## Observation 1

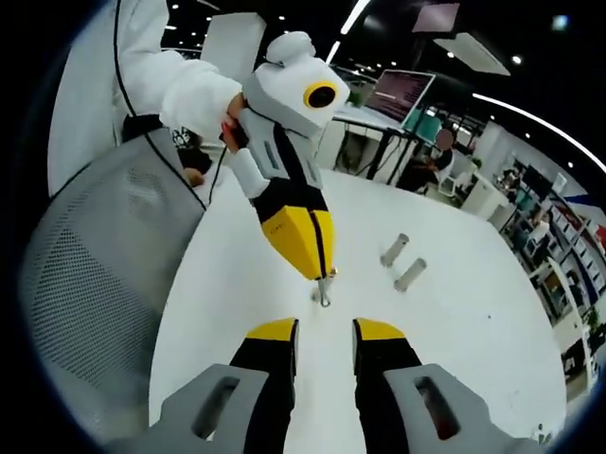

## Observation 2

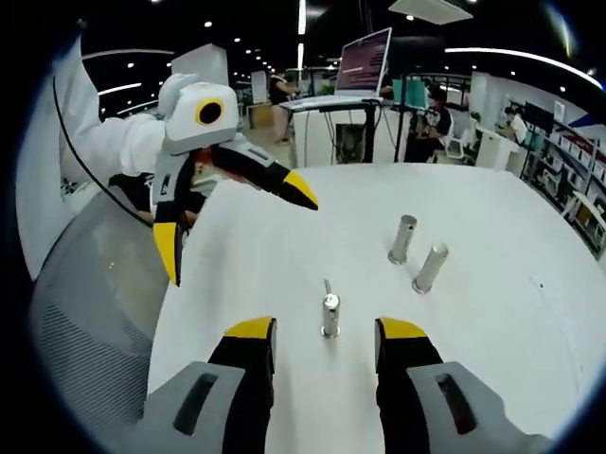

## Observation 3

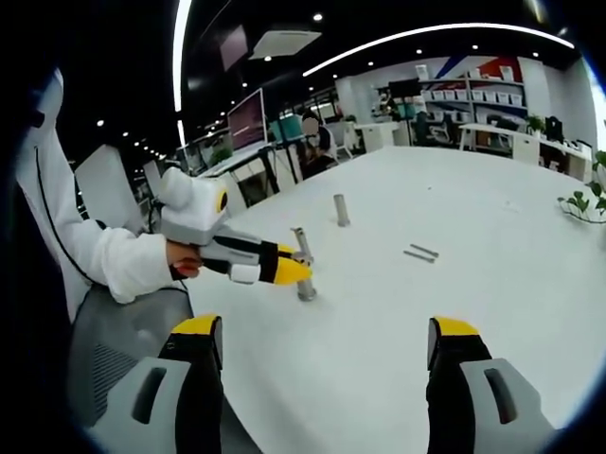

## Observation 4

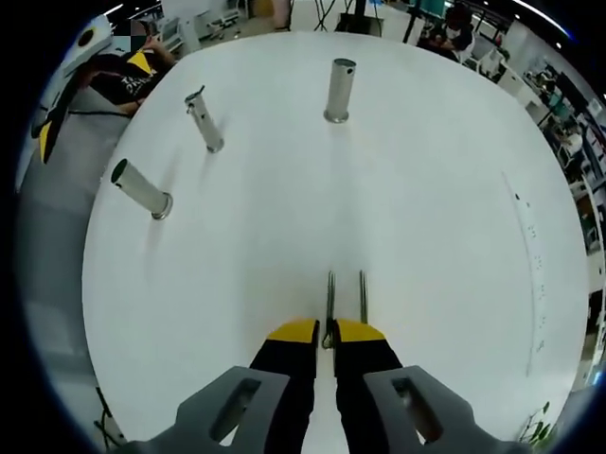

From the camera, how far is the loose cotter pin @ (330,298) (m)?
From the viewpoint of this photo, the loose cotter pin @ (330,298) is 0.127 m away.
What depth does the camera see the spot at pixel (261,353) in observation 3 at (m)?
The distance from the camera to the spot at pixel (261,353) in observation 3 is 0.199 m.
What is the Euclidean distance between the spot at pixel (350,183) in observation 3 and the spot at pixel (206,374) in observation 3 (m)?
The distance separating the spot at pixel (350,183) in observation 3 and the spot at pixel (206,374) in observation 3 is roughly 0.611 m.
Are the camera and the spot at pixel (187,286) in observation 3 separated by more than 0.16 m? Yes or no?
yes
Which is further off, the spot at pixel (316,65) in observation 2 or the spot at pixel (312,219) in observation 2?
Between the spot at pixel (316,65) in observation 2 and the spot at pixel (312,219) in observation 2, the object deeper in the scene is the spot at pixel (316,65) in observation 2.
